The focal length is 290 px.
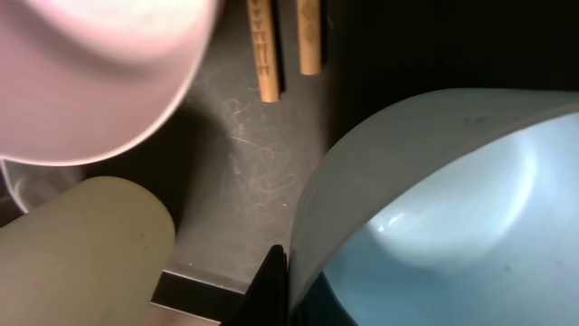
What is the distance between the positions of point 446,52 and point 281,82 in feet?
0.194

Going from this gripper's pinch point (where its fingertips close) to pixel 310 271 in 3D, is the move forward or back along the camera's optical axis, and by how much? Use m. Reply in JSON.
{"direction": "back", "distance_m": 0.027}

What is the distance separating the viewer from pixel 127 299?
111mm

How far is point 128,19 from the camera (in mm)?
106

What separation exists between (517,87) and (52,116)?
0.527 feet

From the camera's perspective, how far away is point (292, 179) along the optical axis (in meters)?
0.135

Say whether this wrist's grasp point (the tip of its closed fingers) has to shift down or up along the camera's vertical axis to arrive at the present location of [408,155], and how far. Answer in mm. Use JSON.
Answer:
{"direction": "up", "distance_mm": 36}

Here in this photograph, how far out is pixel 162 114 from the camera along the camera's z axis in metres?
0.073

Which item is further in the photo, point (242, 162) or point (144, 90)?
point (242, 162)

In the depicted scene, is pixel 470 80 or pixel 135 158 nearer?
pixel 470 80

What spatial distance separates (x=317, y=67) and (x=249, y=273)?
4.88 inches

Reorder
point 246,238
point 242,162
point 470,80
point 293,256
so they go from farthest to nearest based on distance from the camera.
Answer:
point 246,238
point 242,162
point 470,80
point 293,256

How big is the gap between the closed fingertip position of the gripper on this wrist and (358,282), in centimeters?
5.0

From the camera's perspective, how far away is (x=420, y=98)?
10.0 cm

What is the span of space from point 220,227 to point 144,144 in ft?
0.186

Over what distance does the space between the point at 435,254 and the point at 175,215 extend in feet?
0.430

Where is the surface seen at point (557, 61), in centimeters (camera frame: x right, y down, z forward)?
(9.1, -3.4, 9.8)

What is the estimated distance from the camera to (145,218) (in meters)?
0.135

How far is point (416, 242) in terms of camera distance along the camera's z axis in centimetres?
13.7

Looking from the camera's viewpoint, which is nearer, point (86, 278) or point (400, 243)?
point (86, 278)

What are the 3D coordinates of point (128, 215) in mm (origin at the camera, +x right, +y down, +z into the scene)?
(-70, 24, 129)

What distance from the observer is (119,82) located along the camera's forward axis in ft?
0.360

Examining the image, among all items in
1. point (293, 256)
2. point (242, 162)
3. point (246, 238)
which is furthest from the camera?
point (246, 238)

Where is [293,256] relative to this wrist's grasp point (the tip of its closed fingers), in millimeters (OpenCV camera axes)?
(2, -9, -14)

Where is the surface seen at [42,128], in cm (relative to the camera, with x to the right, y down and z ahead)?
(-7.8, -1.1, 9.2)

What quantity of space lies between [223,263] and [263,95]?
0.105 m

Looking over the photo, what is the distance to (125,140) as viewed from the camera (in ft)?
0.261
